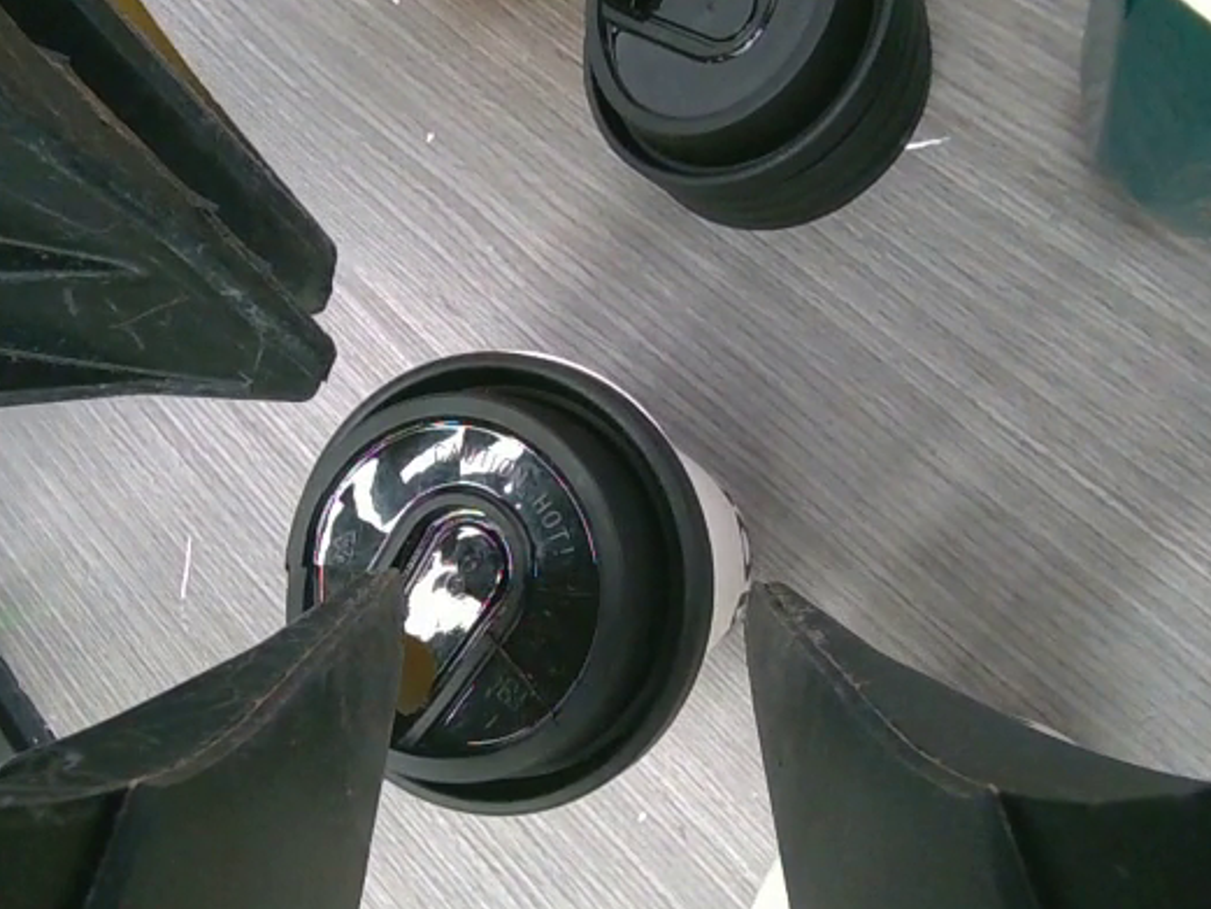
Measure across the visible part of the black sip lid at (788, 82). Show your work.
Physical size ≈ 9.2 cm
Edge pixels: (589, 82), (928, 82)
Apparent size = 928 − 589 = 339 px
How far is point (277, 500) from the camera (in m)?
0.34
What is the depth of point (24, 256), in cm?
12.5
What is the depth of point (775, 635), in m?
0.13
